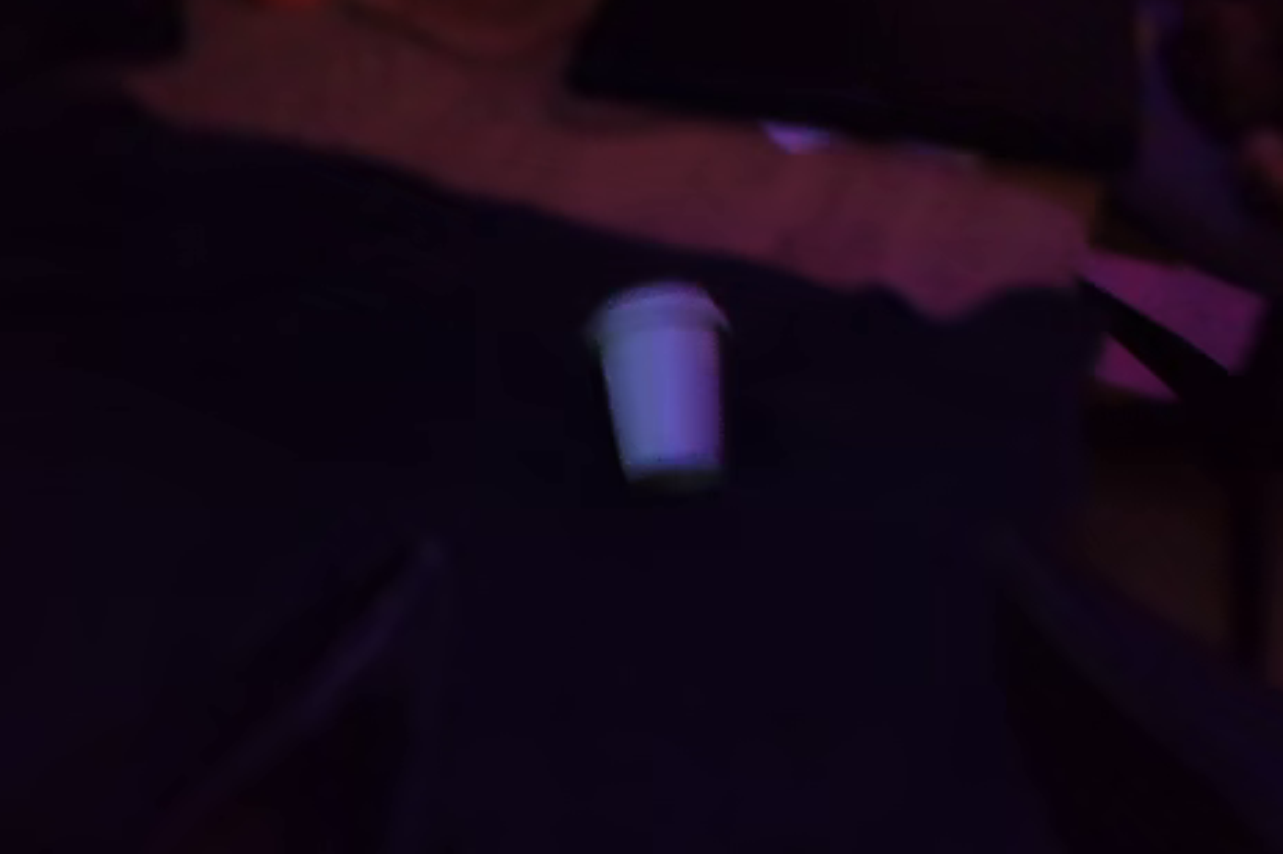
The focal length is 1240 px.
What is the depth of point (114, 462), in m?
0.306
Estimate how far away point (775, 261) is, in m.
0.392
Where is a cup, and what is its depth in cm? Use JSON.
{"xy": [656, 330], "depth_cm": 30.1}
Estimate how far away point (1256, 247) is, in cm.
93.8
